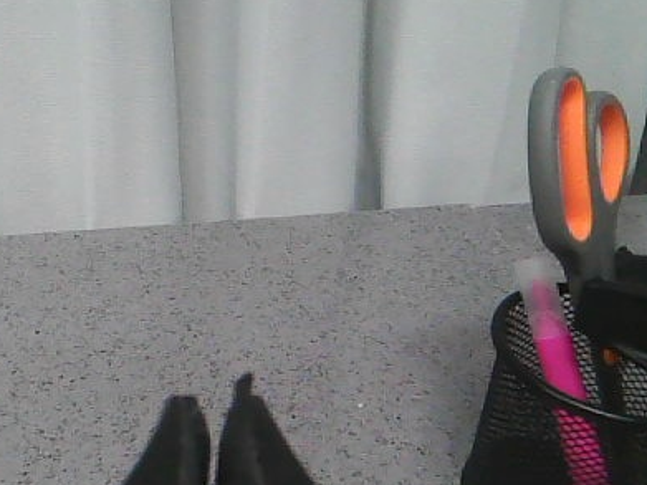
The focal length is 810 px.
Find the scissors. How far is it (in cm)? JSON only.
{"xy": [576, 126], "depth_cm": 30.3}
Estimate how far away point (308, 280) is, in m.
0.53
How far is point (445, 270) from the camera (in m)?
0.55
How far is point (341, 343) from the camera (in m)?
0.48
